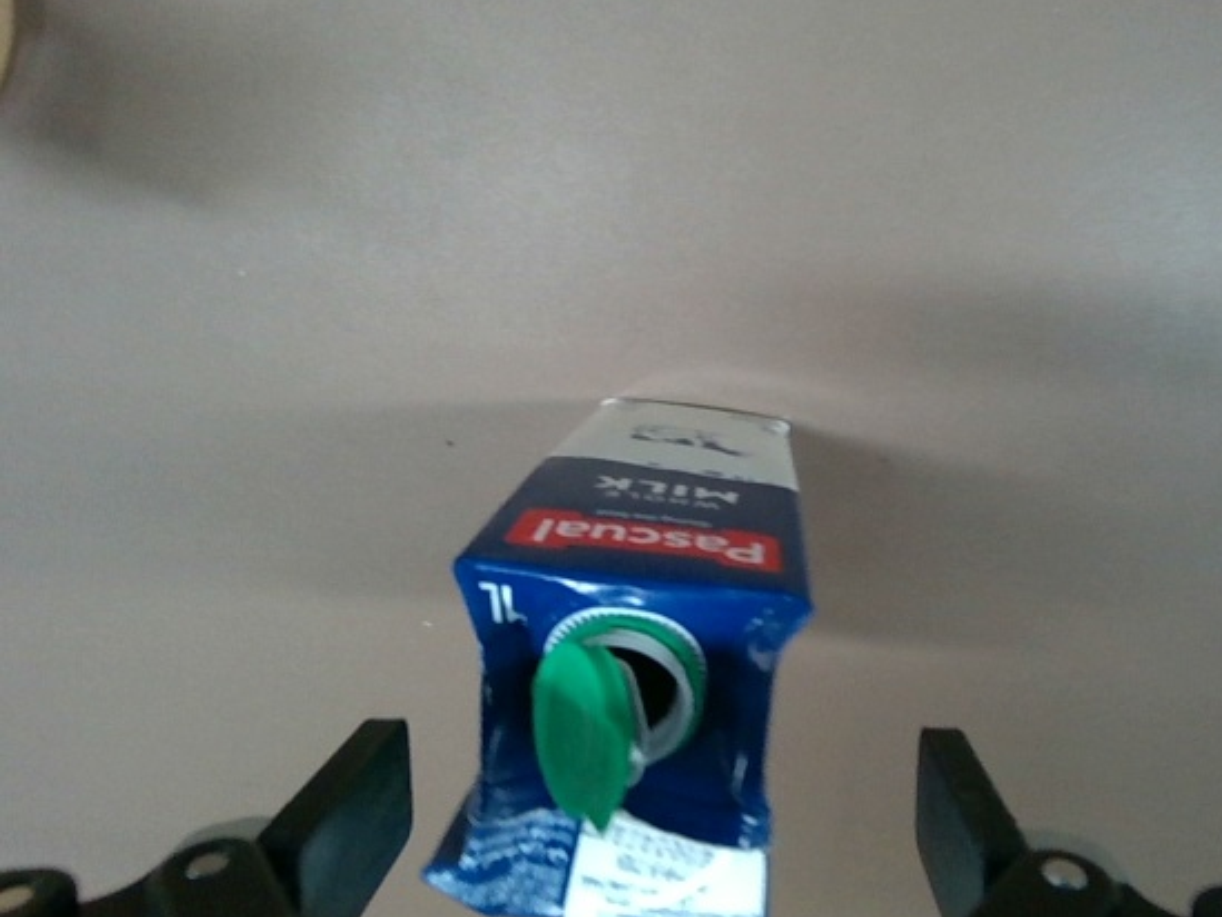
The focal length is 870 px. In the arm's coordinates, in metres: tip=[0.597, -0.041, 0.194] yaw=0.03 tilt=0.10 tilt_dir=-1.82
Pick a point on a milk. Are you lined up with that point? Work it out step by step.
Milk: pixel (648, 575)
Spot straight below the gripper: (666, 767)
Gap right in the picture ≈ -0.003 m
Gap up in the picture ≈ 0.037 m
Picture right, in the arm's axes = (cos(yaw), sin(yaw)) = (cos(0.03), sin(0.03)) = (1.000, 0.030)
Picture up, in the arm's axes = (-sin(yaw), cos(yaw)) = (-0.030, 1.000)
Move = gap right * picture right + gap up * picture up = -0.003 * (1.000, 0.030) + 0.037 * (-0.030, 1.000) = (-0.004, 0.037) m
New position = tip + move = (0.597, -0.041) + (-0.004, 0.037) = (0.593, -0.004) m
Distance to move = sqrt((-0.004)^2 + 0.037^2) = 0.037 m
Lined up (within 0.02 m)? 0.037 >= 0.02, so no
